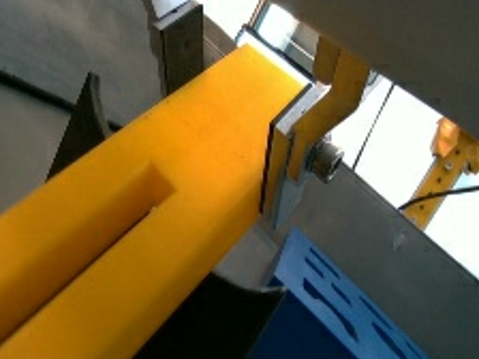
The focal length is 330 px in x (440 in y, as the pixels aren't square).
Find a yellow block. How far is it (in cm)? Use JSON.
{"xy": [199, 152], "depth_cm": 12.2}
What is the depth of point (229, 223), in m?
0.11
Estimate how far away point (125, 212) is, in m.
0.12
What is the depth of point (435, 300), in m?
0.46
